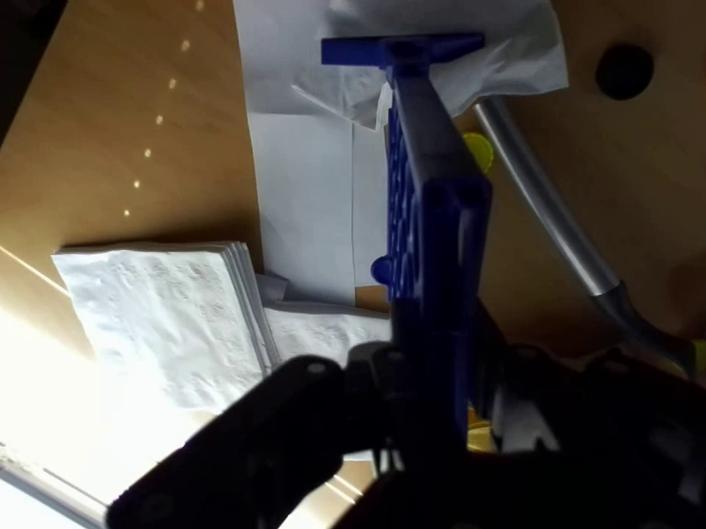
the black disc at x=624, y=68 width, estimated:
3 cm
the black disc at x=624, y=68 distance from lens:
33 cm
